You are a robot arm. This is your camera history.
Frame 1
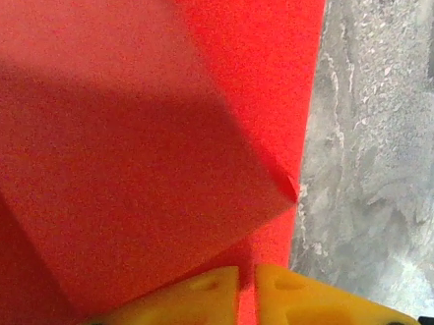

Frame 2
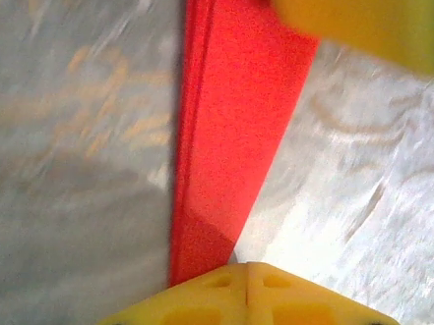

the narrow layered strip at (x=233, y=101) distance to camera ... 7.9 cm
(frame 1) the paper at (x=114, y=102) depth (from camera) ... 5.4 cm
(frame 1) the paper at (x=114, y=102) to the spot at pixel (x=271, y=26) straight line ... 3.1 cm
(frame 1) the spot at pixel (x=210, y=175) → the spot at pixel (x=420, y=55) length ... 10.5 cm
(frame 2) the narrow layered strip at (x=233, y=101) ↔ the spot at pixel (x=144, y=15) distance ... 2.4 cm
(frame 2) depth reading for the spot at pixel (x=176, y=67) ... 7.3 cm
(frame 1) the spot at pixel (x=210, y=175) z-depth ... 7.1 cm
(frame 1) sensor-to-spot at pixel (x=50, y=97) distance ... 4.8 cm
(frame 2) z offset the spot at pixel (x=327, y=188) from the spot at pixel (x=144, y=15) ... 4.4 cm
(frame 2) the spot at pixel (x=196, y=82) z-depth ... 7.5 cm
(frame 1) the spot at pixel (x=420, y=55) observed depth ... 13.3 cm
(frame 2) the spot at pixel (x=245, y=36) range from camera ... 7.6 cm
